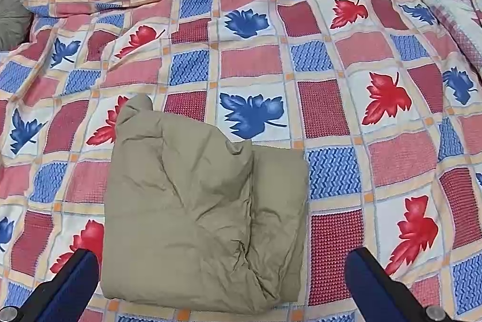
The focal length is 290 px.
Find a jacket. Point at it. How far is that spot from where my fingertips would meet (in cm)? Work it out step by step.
Where the fingertips would meet: pixel (223, 249), depth ~ 12.9 cm
Jacket: pixel (200, 210), depth ~ 39.4 cm
Forward = object depth - fingertip depth = 39.4 - 12.9 = 26.5 cm
Right of the fingertips ~ -2.9 cm
Down from the fingertips ~ 2.0 cm
Distance = sqrt(forward**2 + right**2 + down**2) = sqrt(26.5**2 + (-2.9)**2 + 2.0**2) = 26.7 cm
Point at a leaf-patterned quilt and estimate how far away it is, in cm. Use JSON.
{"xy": [371, 148], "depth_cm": 50.4}
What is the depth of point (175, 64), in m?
0.677
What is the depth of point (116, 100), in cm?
64.6
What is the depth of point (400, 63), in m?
0.571
